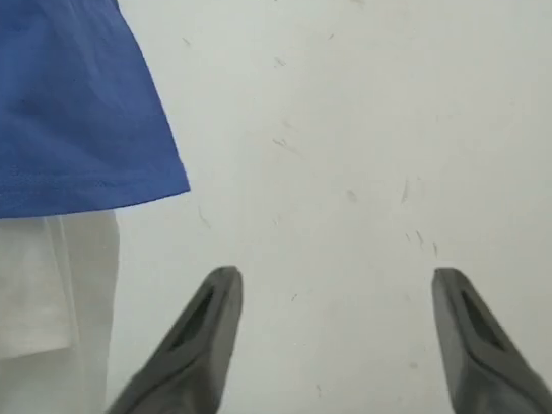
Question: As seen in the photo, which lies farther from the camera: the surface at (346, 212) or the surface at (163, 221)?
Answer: I think the surface at (163, 221).

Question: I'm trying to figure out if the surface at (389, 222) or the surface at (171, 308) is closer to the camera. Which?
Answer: Looks like the surface at (389, 222).

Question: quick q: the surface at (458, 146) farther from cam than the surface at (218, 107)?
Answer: nope

